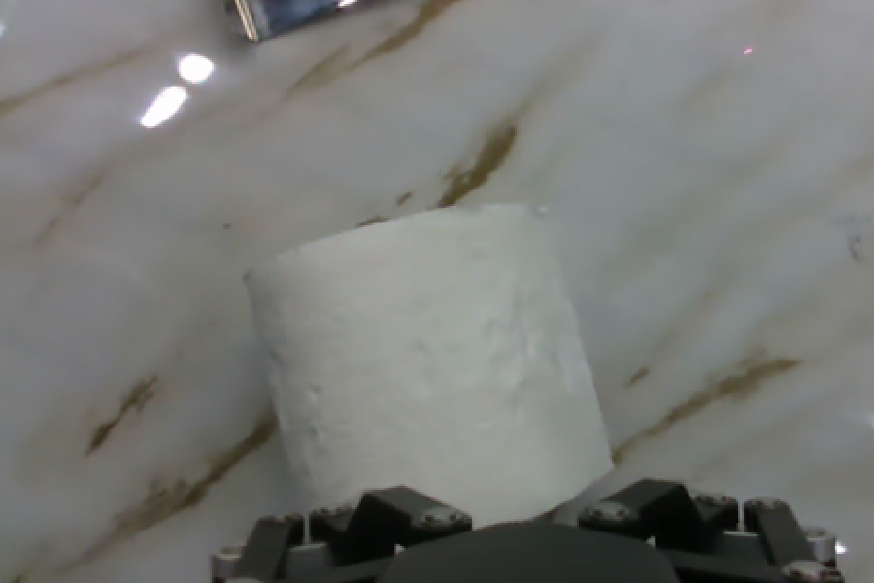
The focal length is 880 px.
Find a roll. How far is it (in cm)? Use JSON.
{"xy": [414, 319], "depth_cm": 28.2}
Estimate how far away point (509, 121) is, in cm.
38.5
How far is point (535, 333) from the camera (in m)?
0.306
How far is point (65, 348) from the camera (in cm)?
39.0
